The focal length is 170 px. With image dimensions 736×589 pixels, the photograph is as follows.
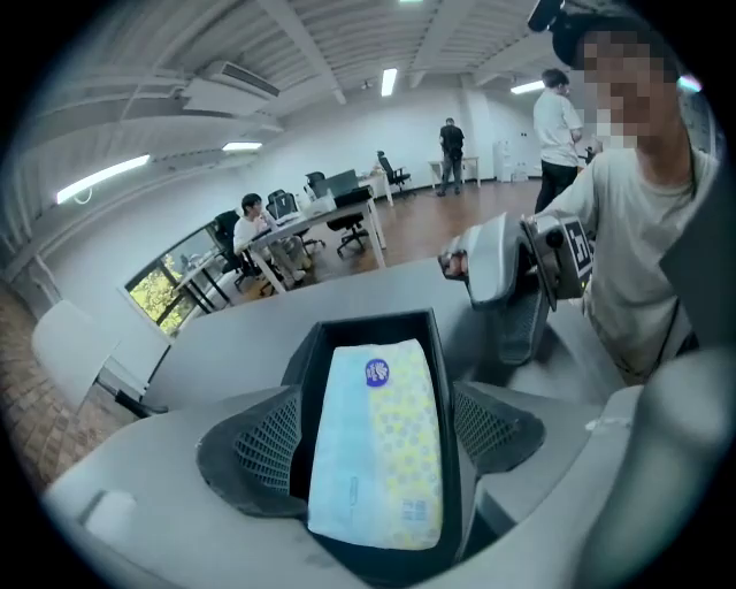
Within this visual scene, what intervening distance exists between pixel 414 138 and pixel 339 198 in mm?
4003

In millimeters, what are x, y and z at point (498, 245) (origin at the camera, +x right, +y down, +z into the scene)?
(86, -35, 99)

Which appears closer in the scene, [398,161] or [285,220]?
[285,220]

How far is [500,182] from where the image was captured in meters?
3.488

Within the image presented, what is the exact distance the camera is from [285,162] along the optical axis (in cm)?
336.9

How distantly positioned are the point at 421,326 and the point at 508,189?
4867 mm

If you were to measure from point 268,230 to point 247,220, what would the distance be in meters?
0.306

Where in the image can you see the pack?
(374,381)

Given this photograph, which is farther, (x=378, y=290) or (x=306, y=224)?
(x=306, y=224)

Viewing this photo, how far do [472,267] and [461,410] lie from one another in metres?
0.095

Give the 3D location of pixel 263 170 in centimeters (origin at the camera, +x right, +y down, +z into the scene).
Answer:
(-271.7, -321.2, 339.4)

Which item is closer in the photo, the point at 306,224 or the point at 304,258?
the point at 306,224

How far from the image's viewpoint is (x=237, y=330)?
37.8 centimetres

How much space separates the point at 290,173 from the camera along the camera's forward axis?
3.548 m

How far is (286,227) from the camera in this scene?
1.219 meters

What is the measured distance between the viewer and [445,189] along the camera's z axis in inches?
137.49

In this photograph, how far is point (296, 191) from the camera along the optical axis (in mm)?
3845

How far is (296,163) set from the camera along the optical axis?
11.246 ft
